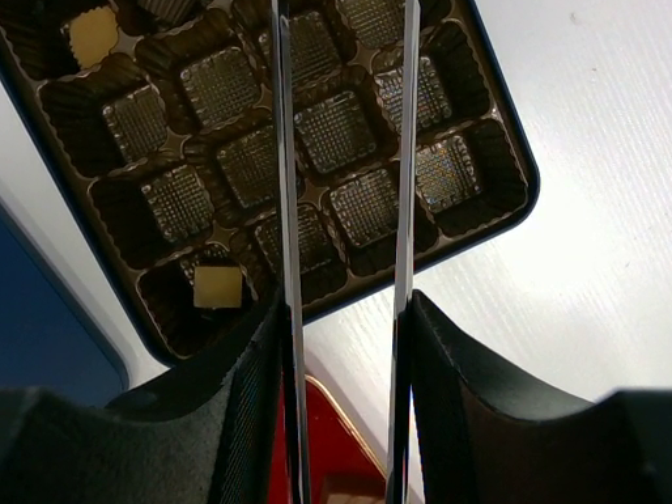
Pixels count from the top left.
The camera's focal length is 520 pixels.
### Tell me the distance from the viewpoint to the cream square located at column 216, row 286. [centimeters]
25.1 centimeters

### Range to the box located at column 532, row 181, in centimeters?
21.3 centimeters

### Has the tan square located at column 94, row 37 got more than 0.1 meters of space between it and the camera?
Yep

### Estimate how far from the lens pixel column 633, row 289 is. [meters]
0.279 meters

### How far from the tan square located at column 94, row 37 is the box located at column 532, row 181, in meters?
0.193 meters

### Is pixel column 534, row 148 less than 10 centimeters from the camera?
Nope

